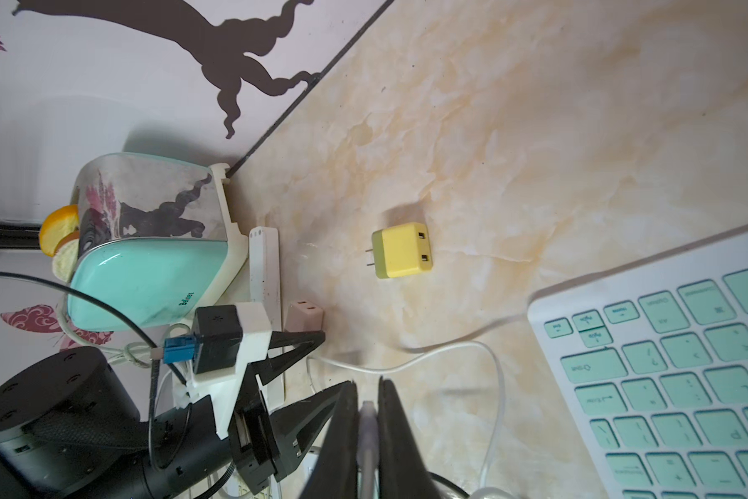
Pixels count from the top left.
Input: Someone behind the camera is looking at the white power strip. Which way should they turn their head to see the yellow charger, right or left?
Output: Right
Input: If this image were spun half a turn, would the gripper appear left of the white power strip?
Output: Yes
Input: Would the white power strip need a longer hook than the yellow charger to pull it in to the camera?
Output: Yes
